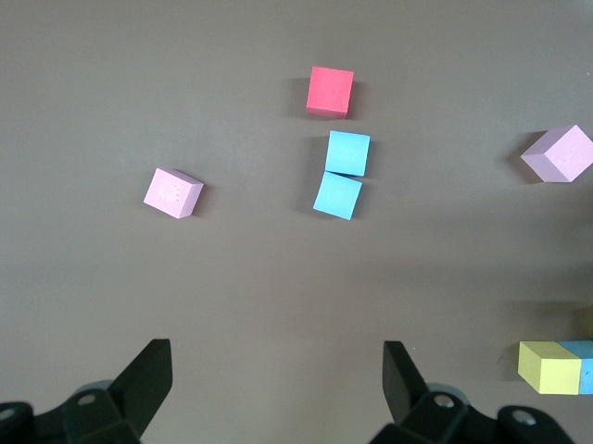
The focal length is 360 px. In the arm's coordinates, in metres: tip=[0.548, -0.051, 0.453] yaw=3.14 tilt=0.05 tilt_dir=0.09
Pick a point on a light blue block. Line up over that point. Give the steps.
Light blue block: at (338, 191)
Spot straight below the gripper: (308, 236)
Offset right in the picture ≈ 0.050 m
Offset up in the picture ≈ 0.076 m
Picture right, in the arm's axes = (cos(yaw), sin(yaw)) = (cos(3.14), sin(3.14)) = (-1.000, 0.002)
Picture up, in the arm's axes = (-sin(yaw), cos(yaw)) = (-0.002, -1.000)
Move = offset right * picture right + offset up * picture up = 0.050 * (-1.000, 0.002) + 0.076 * (-0.002, -1.000) = (-0.050, -0.076) m
New position = tip + move = (0.548, -0.051) + (-0.050, -0.076) = (0.498, -0.127) m
Length of the move = sqrt((-0.050)^2 + (-0.076)^2) = 0.091 m
Lined up before the move (within 0.02 m)? 0.091 >= 0.02, so no
